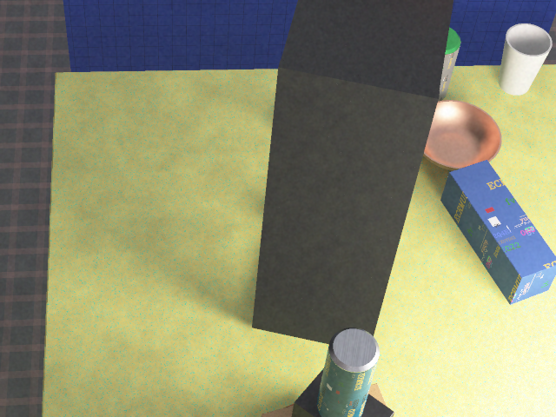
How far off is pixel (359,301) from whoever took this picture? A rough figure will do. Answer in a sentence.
The image puts pixel (359,301) at a depth of 1.4 meters.

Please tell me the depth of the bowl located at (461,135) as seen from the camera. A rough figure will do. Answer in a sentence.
Measured from the camera, the bowl located at (461,135) is 1.8 meters away.

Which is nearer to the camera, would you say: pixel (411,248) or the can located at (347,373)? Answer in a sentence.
Between the can located at (347,373) and pixel (411,248), the nearer to the camera turns out to be the can located at (347,373).

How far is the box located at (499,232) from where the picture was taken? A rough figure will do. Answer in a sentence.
The z-distance from the camera to the box located at (499,232) is 1.6 meters.

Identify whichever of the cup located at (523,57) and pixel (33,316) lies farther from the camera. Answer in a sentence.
Between the cup located at (523,57) and pixel (33,316), the object deeper in the scene is pixel (33,316).

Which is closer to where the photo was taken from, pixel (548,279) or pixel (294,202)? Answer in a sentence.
Of pixel (548,279) and pixel (294,202), the lower depth value goes to pixel (294,202).

